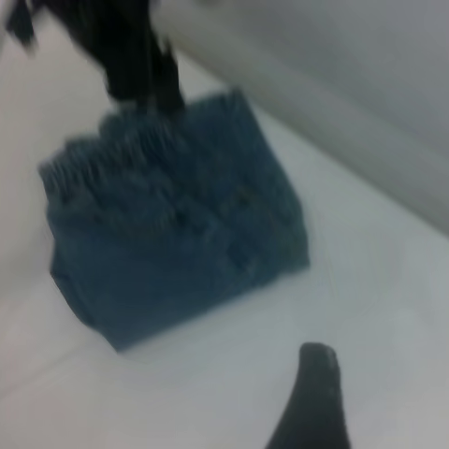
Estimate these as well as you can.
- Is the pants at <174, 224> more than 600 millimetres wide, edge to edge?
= no
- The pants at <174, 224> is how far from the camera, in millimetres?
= 649
